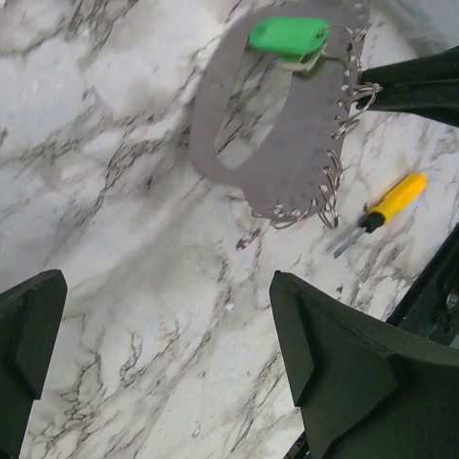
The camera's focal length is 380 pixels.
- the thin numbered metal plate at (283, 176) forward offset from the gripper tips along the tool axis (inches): 2.4
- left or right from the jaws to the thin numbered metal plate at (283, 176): right
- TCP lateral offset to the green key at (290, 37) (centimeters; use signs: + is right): +6.5
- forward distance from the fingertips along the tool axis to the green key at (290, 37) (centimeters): 13.3
